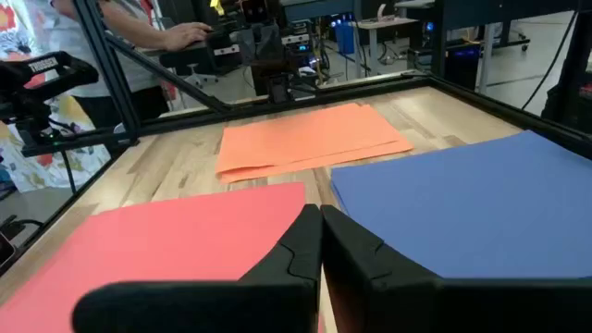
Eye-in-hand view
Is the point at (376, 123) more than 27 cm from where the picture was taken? yes
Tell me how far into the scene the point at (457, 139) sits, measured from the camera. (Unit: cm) 47.1 cm, roughly.
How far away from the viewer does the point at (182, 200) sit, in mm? Roughly 433 mm.
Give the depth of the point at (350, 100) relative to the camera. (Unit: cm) 73.3 cm.
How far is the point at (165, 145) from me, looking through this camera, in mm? The point at (165, 145) sits about 647 mm away.
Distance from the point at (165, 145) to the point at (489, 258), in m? It comes to 0.609 m.
